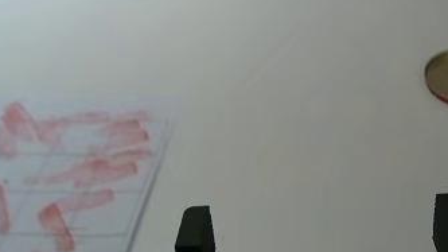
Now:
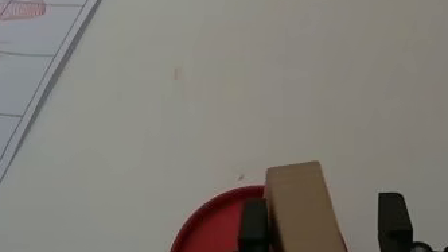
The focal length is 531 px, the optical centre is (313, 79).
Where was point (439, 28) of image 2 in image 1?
[415, 169]
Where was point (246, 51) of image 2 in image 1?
[270, 210]
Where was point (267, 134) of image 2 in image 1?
out of view
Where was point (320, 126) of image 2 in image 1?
out of view
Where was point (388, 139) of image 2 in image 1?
out of view
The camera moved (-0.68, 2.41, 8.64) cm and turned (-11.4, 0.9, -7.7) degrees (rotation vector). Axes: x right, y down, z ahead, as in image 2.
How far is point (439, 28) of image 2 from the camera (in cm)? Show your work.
Match in image 1: (415, 169)
Lens distortion: small
Without the rotation = (415, 169) rotated by (11.4, -0.9, 7.7) degrees = (399, 75)
Shift in y = 75 - 28 = 47 px
Pixels from centre = 75 - 79 = -4 px
Depth = (focal length · move down - pixels from centre · move ahead) / shift = (531 · 2.41 - (-4) · 8.64) / 47 = (1279.71 - (-34.56)) / 47 = 1314.27 / 47 = 28.0 cm
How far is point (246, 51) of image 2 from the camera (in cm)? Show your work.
Match in image 1: (270, 210)
Lens distortion: small
Without the rotation = (270, 210) rotated by (11.4, -0.9, 7.7) degrees = (253, 95)
Shift in y = 95 - 51 = 44 px
Pixels from centre = 95 - 79 = 16 px
Depth = (focal length · move down - pixels from centre · move ahead) / shift = (531 · 2.41 - 16 · 8.64) / 44 = (1279.71 - 138.24) / 44 = 1141.47 / 44 = 25.9 cm
